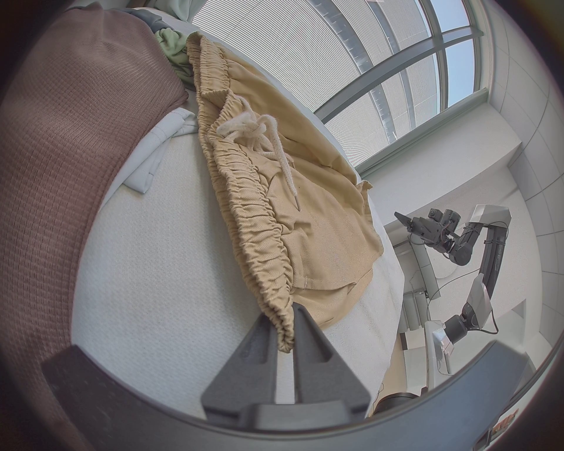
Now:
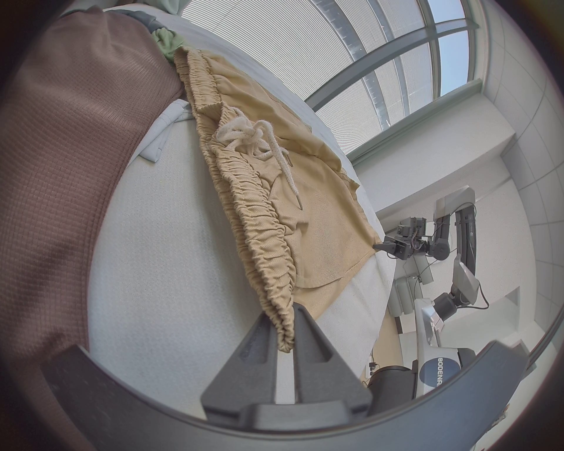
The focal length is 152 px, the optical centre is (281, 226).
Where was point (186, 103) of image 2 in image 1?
[188, 112]
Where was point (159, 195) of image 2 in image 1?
[148, 242]
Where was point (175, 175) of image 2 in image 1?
[170, 211]
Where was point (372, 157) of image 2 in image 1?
[379, 170]
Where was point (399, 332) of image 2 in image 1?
[404, 348]
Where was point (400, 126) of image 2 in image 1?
[408, 138]
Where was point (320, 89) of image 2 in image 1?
[328, 102]
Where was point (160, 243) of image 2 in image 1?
[152, 312]
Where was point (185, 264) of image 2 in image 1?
[187, 337]
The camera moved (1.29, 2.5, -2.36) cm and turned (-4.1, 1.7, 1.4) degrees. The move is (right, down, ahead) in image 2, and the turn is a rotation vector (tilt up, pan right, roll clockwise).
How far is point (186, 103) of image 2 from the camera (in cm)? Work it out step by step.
Same point in image 1: (188, 112)
Lens distortion: too large to triangulate
Estimated depth ≈ 10.7 cm
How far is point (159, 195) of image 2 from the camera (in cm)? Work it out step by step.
Same point in image 1: (148, 242)
Lens distortion: too large to triangulate
Estimated depth ≈ 8.0 cm
